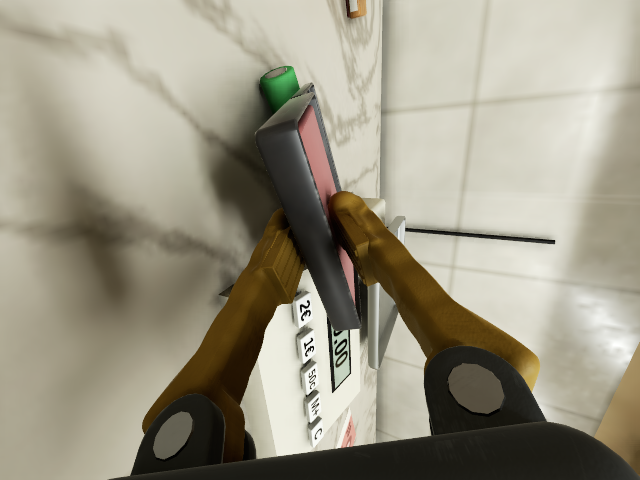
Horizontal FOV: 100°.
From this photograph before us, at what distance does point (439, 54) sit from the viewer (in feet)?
1.440

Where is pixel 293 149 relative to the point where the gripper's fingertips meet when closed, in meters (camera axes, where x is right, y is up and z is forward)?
(-0.009, 0.022, -0.046)

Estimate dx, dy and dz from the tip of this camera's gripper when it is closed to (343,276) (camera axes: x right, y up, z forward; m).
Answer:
(0.011, -0.024, -0.014)

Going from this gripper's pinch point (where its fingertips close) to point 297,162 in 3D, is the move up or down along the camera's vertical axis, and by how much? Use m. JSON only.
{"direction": "up", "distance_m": 0.019}

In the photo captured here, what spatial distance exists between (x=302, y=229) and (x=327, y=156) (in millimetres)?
71

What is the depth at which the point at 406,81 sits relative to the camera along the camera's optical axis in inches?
18.61

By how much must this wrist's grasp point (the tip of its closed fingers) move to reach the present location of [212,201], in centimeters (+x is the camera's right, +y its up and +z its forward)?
(-6.9, 1.7, 3.5)

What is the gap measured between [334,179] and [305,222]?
7.2cm

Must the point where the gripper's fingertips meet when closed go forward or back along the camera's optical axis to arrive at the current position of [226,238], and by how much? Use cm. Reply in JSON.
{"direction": "forward", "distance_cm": 5.0}

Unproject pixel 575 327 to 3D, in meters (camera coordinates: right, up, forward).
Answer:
(0.473, -0.162, 0.494)

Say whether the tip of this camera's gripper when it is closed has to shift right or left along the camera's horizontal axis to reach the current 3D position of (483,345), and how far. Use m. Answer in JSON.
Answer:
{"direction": "right", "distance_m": 0.036}

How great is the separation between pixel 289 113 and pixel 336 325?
10.4 centimetres

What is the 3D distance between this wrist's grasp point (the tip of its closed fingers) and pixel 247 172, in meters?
0.091

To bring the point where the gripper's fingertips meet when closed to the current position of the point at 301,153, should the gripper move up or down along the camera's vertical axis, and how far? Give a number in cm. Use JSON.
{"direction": "up", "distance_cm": 2.1}

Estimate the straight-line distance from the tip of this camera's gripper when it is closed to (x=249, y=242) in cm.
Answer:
9.0

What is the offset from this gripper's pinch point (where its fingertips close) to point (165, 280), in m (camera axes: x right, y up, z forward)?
(-0.085, -0.030, 0.012)

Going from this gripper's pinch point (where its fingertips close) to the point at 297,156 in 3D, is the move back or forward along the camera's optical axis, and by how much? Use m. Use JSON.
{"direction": "back", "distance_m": 0.045}

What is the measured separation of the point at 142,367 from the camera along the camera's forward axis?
0.142 metres

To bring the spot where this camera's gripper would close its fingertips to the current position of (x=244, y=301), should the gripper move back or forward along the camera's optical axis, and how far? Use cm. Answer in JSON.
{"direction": "back", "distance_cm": 4.2}

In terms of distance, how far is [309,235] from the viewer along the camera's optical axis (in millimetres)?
109
